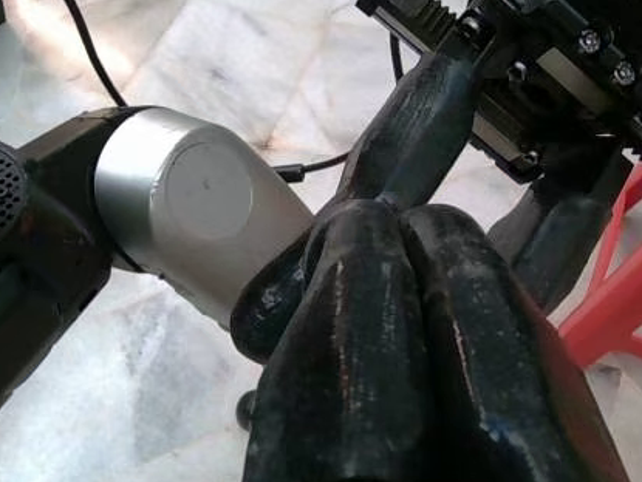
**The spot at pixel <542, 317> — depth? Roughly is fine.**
Somewhere near 7 cm.

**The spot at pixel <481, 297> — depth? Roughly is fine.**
Somewhere near 7 cm.

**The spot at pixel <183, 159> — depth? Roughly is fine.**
Somewhere near 30 cm.

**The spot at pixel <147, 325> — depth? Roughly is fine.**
Somewhere near 102 cm.

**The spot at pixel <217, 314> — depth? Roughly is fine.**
Somewhere near 35 cm.

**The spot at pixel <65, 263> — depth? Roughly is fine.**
Somewhere near 28 cm.

